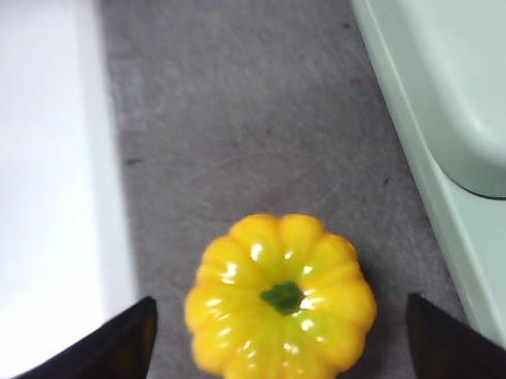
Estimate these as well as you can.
Of the pumpkin and the pale strip, the lower depth value goes to the pumpkin.
The physical width of the pumpkin comes out to 2.9 inches.
Measured point to point, the pumpkin at (280, 306) and the pale strip at (27, 213) are 6.2 inches apart.
